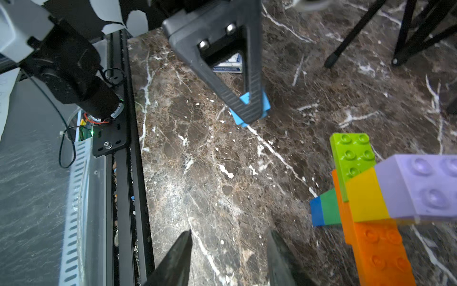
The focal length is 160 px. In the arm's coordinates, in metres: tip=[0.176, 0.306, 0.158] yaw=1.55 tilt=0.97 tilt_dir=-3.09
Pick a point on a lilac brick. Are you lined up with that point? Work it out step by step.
Lilac brick: at (410, 194)
Where the gripper would land if lowered vertically: (237, 240)
Error right in the image ≈ 0.100 m
Error up in the image ≈ 0.020 m
Image right, in the arm's axes = (cos(yaw), sin(yaw)) = (cos(1.55), sin(1.55)) = (0.021, 1.000)
Image up, in the arm's axes = (-sin(yaw), cos(yaw)) = (-1.000, 0.021)
Move = error right × image right + error up × image up = 0.100 × (0.021, 1.000) + 0.020 × (-1.000, 0.021) = (-0.018, 0.100) m
Target = tip + move = (0.176, 0.306) + (-0.018, 0.100) = (0.158, 0.406) m
Length of the move = √((-0.018)² + 0.100²) = 0.102 m
Lined up (within 0.02 m)? 0.102 ≥ 0.02, so no
